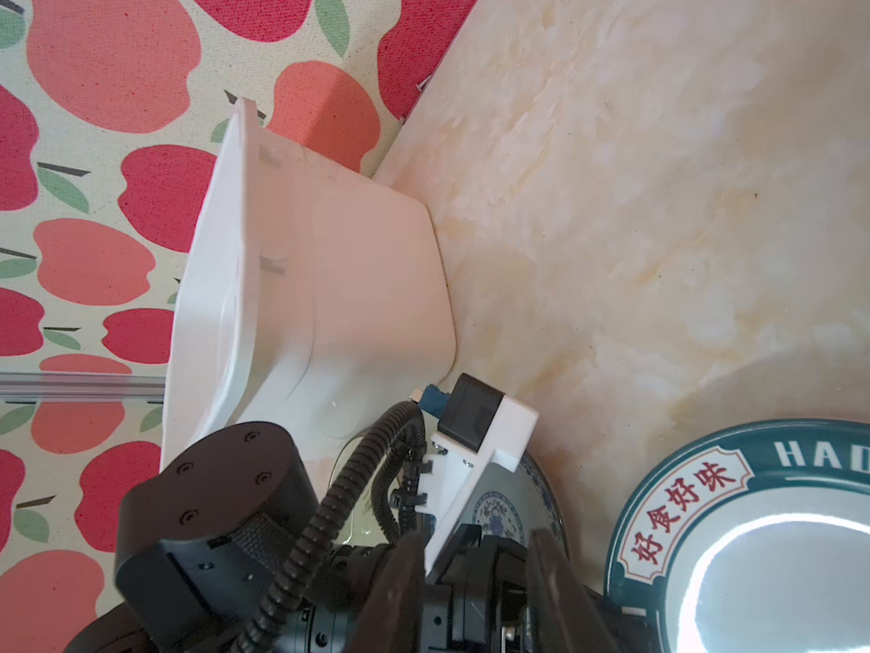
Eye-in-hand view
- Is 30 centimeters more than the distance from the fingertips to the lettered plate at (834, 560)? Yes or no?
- Yes.
